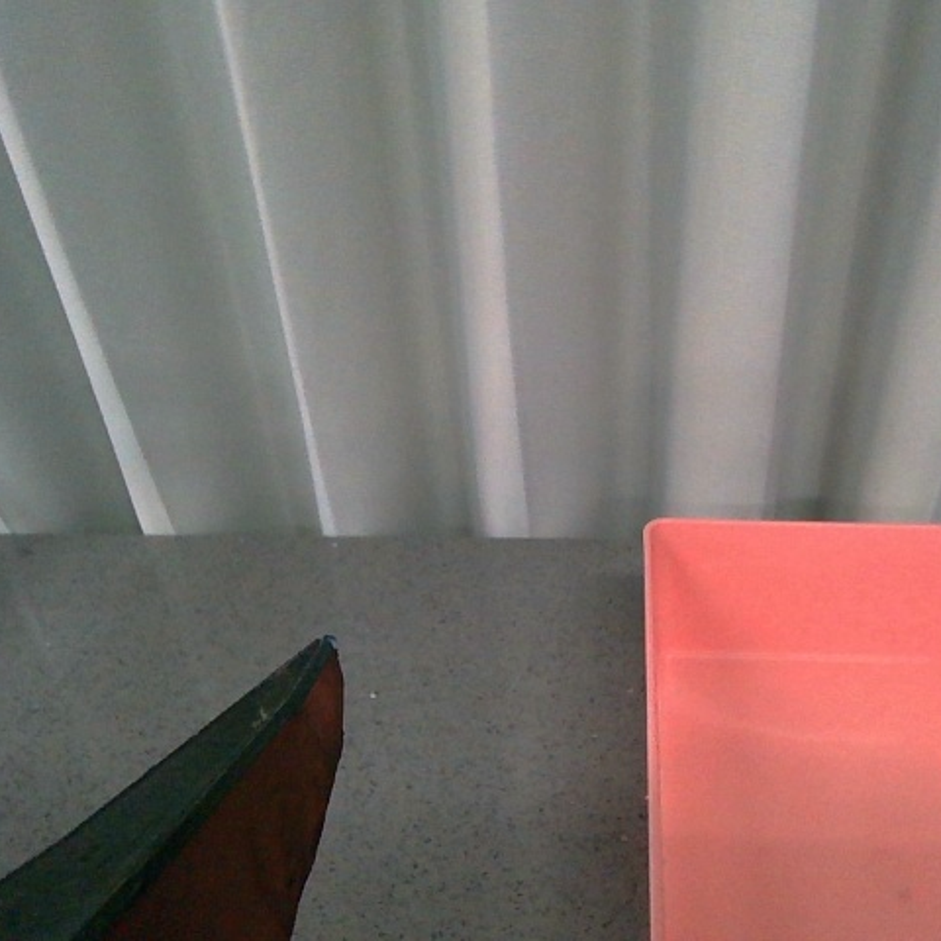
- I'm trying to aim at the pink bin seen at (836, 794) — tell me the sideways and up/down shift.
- 128 mm right, then 294 mm down
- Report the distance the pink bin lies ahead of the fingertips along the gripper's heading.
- 208 mm
